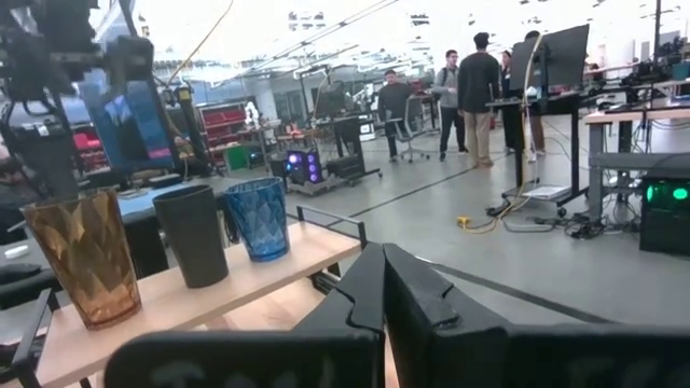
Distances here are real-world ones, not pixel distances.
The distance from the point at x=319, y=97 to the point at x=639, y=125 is 3.94 meters.
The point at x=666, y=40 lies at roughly 3.08 meters from the camera.
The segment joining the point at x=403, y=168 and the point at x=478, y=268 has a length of 3.37 meters.
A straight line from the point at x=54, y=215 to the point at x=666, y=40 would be 4.39 meters long.
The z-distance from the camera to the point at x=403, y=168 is 5.65 meters.
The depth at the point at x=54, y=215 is 0.39 meters.
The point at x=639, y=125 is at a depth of 2.42 meters.
